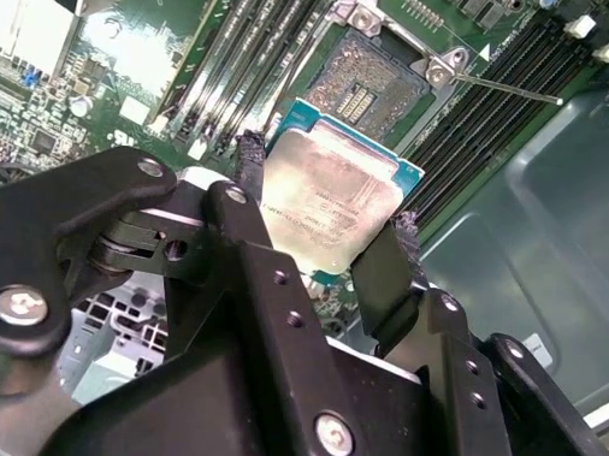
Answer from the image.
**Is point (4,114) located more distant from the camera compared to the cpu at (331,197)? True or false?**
True

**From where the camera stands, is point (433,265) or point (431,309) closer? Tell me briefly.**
Going with point (431,309).

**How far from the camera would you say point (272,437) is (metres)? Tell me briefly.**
About 0.061 metres from the camera.

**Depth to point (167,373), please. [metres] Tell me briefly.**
Looks like 0.066 metres.

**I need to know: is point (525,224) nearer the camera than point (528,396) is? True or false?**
False

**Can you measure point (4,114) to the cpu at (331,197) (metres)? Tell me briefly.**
Estimated: 0.208 metres.

